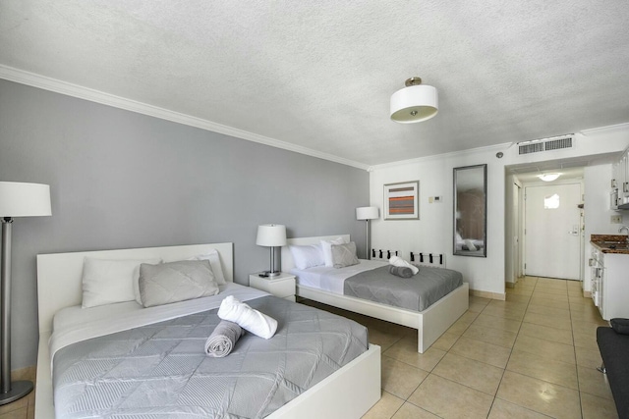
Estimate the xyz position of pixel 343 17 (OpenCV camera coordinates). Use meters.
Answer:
(0.17, -1.14, 1.58)

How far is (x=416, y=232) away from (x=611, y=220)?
276 cm

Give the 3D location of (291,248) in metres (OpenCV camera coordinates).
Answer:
(-0.35, 0.59, 4.02)

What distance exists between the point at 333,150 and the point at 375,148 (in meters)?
0.71

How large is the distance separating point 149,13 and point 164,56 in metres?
0.44

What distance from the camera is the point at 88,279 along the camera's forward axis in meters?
2.31

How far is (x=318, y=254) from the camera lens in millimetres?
4188

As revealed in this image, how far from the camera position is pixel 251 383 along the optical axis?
1.23m

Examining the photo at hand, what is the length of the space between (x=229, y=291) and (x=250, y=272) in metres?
1.02

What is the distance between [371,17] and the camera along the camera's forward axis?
1576 millimetres

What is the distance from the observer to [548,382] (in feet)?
7.23

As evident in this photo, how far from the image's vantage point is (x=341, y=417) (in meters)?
1.63

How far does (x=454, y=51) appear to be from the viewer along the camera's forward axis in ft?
6.17

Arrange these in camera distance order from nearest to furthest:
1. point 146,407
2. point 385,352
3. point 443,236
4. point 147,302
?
point 146,407, point 147,302, point 385,352, point 443,236

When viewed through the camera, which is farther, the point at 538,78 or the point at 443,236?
the point at 443,236

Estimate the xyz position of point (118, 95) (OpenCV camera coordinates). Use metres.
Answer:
(-1.88, -1.10, 2.58)

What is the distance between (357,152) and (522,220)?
4.42 metres

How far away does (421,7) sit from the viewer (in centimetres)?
150

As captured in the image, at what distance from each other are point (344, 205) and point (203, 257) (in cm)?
299

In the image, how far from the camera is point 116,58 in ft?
6.53

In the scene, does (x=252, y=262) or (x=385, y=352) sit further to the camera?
(x=252, y=262)

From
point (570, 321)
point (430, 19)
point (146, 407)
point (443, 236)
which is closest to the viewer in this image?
point (146, 407)

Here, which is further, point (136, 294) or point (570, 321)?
point (570, 321)
